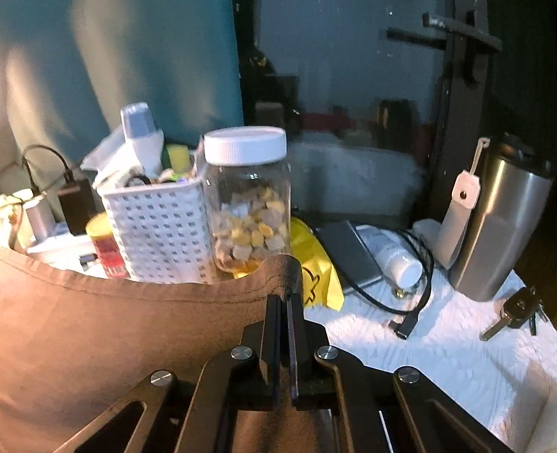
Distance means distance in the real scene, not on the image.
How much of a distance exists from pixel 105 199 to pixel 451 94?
42.2cm

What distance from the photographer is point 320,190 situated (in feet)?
1.313

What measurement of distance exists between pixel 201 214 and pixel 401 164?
1.026 ft

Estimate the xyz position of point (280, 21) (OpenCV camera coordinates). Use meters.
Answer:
(0.002, -0.256, 0.253)

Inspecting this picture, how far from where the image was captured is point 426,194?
1.173 feet

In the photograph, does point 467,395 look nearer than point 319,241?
Yes

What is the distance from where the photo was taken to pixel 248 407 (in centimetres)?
6.5

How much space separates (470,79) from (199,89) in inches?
13.46

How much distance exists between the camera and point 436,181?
0.337 metres

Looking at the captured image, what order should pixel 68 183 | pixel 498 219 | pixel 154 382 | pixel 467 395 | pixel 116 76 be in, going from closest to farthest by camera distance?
pixel 154 382 < pixel 467 395 < pixel 498 219 < pixel 116 76 < pixel 68 183

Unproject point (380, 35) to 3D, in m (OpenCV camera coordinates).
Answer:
(0.135, -0.257, 0.262)

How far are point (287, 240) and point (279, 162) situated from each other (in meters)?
0.064

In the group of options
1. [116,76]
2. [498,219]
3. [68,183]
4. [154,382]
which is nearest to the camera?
[154,382]

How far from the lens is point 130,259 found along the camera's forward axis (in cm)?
21.7

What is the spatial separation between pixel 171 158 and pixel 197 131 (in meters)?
0.036

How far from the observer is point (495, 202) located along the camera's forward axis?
0.563 feet

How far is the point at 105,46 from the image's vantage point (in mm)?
173

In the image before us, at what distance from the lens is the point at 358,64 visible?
29.0cm

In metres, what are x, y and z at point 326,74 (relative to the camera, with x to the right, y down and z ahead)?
(0.063, -0.202, 0.299)

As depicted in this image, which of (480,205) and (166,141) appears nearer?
(480,205)

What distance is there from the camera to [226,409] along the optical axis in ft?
0.175

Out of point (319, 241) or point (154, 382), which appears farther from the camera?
point (319, 241)

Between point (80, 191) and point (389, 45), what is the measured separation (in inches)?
17.56
